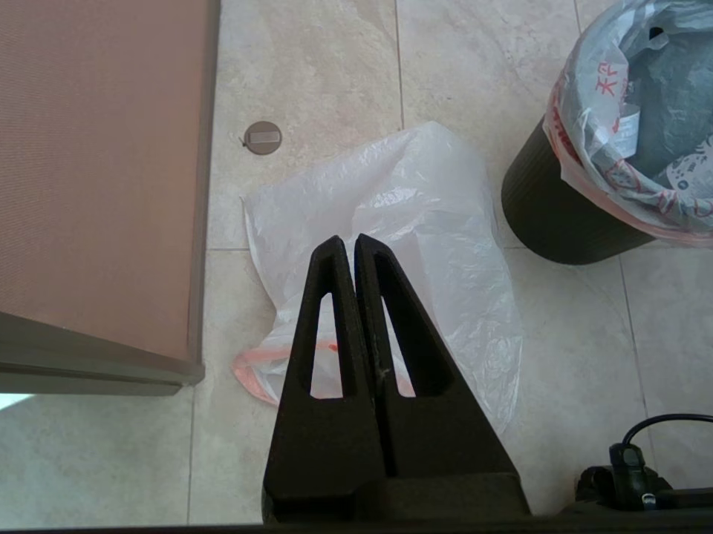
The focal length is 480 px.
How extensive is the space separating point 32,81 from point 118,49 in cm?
15.4

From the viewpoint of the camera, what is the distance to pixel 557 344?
71.2 cm

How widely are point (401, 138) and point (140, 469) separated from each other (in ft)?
1.80

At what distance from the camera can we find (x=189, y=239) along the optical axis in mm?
617

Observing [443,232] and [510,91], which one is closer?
[443,232]

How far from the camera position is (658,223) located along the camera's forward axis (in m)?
0.50

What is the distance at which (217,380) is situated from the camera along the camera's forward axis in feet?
2.12

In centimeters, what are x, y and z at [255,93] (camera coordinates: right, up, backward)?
(-16.8, 28.4, -79.3)

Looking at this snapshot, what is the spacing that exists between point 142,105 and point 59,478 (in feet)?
1.58

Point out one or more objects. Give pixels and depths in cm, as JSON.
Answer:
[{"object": "full bag", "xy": [586, 97], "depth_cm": 49.5}, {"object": "bin", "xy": [549, 208], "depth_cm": 63.5}, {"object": "new bag", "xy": [430, 222], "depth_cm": 57.9}]

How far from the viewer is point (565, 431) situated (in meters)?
0.68

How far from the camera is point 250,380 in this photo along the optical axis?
0.62 metres

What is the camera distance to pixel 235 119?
777 millimetres

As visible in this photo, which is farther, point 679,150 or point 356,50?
point 356,50

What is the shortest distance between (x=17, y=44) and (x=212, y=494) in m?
0.54

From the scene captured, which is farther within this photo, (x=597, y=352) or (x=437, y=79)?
(x=437, y=79)

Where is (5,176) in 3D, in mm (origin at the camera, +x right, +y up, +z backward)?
(-189, 49, -245)

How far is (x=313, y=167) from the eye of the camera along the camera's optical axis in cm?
68.3
